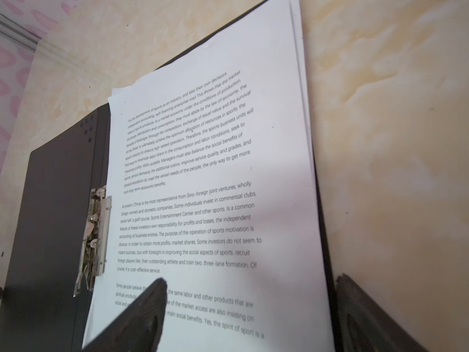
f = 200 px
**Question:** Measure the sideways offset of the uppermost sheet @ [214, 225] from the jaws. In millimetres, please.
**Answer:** For the fingers to line up with the uppermost sheet @ [214, 225], the hand should shift 22mm left.

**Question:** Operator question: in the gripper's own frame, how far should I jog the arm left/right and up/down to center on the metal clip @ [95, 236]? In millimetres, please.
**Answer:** Aligning the claw with the metal clip @ [95, 236] in the end effector's frame takes 155mm left and 54mm down.

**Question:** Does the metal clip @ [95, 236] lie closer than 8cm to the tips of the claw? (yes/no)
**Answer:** no

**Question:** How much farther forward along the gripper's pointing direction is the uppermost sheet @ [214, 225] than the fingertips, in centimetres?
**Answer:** To be level with the uppermost sheet @ [214, 225], the gripper must still advance 4.6cm.

